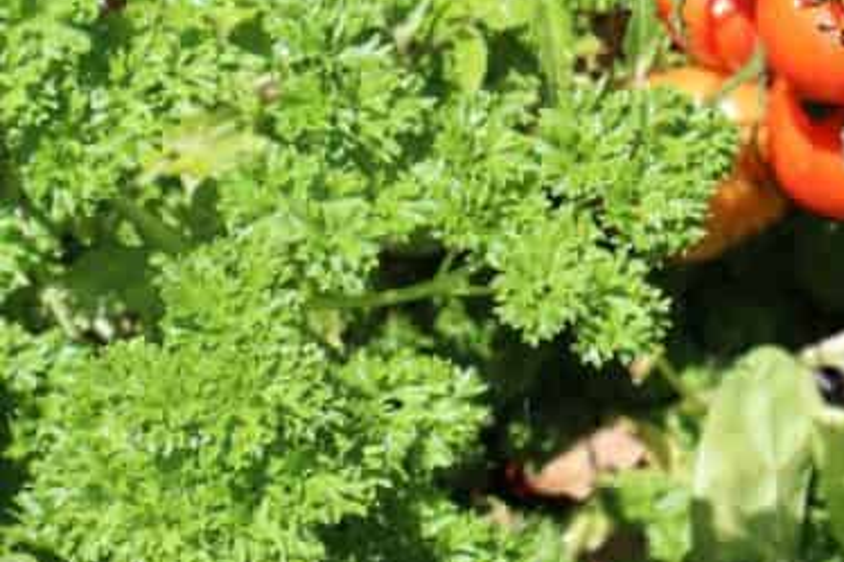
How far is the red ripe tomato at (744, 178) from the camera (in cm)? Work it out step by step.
Edge pixels: (682, 64), (716, 257)
Real size ≈ 5.7 cm
Apparent size = √((716 − 682)² + (257 − 64)²) = 196 px
Focal length ≈ 7430 px
Depth = focal length × real size ÷ apparent size = 7430 × 5.7 ÷ 196 = 216.1 cm
